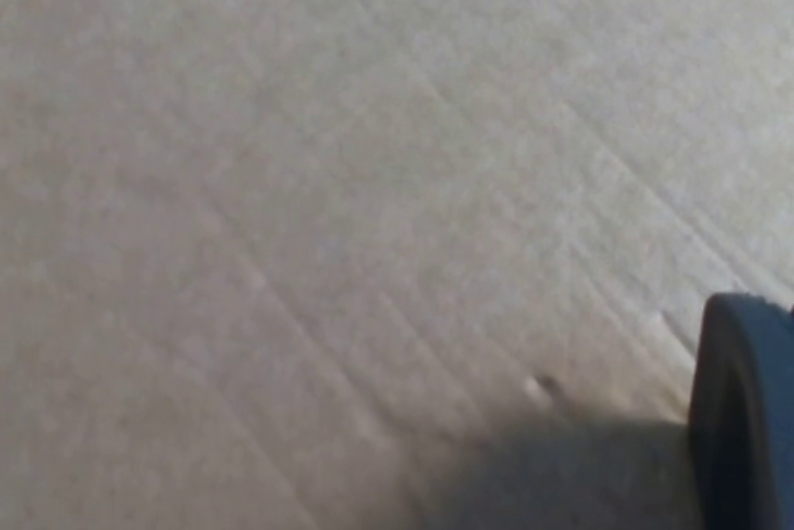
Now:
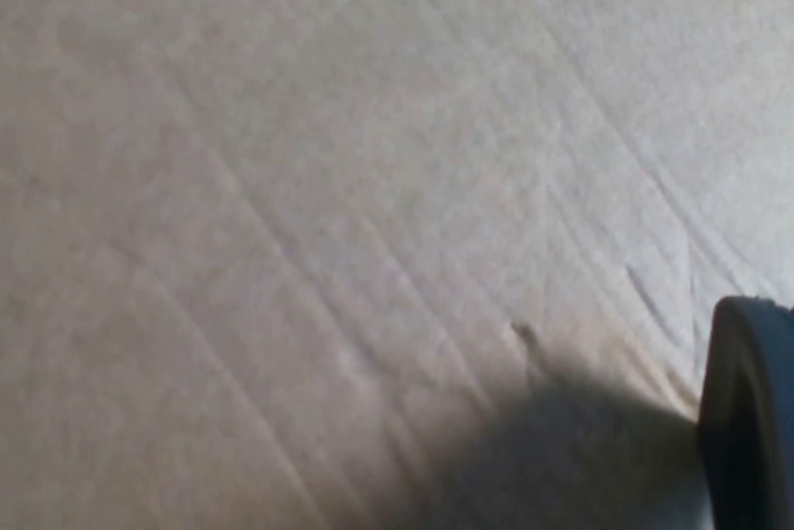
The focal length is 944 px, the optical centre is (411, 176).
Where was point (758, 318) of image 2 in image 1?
on the gripper
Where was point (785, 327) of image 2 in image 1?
on the gripper
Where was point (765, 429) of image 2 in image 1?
on the gripper
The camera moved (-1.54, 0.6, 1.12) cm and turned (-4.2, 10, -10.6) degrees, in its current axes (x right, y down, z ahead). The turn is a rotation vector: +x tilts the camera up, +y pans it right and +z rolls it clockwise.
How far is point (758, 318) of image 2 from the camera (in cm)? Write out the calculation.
In image 1: it moves with the camera, so can't triangulate
Depth by eye ≈ 11.2 cm
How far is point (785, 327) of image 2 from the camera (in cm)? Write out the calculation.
In image 1: it moves with the camera, so can't triangulate
Depth by eye ≈ 10.7 cm
